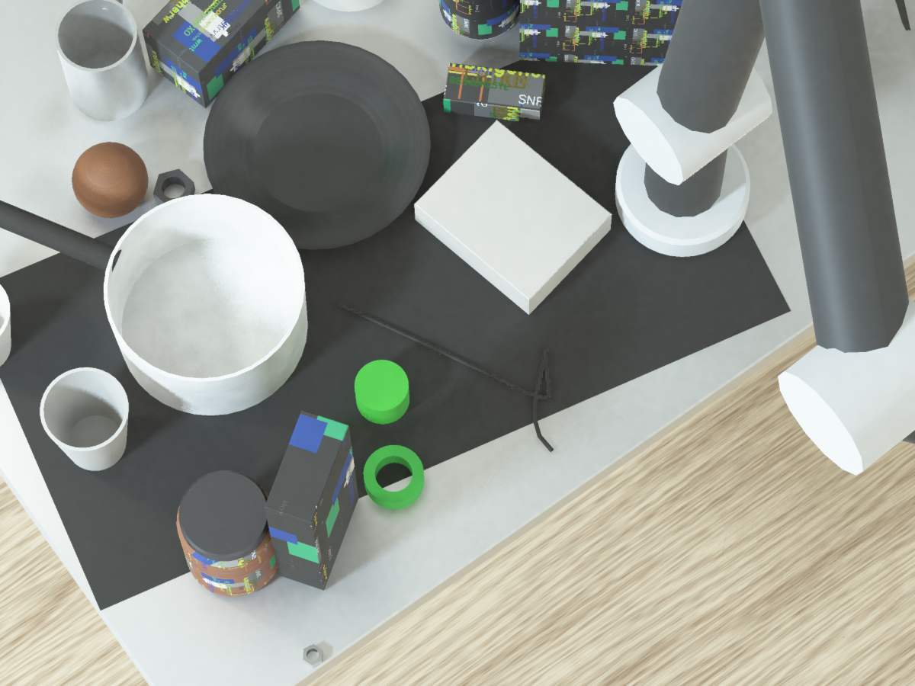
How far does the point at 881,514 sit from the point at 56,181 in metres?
1.09

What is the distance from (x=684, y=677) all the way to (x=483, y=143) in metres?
0.85

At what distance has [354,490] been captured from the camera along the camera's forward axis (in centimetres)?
283.3

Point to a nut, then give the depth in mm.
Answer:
(311,649), 2824 mm

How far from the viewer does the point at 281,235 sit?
112.82 inches

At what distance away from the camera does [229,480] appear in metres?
2.76

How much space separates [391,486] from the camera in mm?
2878

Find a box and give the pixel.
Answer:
(512, 216)

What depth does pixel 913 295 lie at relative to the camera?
146.17 inches

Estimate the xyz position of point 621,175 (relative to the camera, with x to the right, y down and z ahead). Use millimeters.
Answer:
(143, -146, 2936)

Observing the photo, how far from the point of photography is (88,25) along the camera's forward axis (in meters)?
2.96

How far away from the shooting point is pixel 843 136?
89.67 inches

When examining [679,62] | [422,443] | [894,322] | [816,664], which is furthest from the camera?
[816,664]

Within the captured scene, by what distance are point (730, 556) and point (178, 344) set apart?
0.91 m

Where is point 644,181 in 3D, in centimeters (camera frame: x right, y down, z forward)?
(16.3, -14.0, 292.7)

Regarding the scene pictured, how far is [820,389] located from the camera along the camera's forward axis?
2.29 meters

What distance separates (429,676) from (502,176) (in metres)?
0.81

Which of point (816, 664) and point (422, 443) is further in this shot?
point (816, 664)

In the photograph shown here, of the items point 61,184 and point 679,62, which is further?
point 61,184
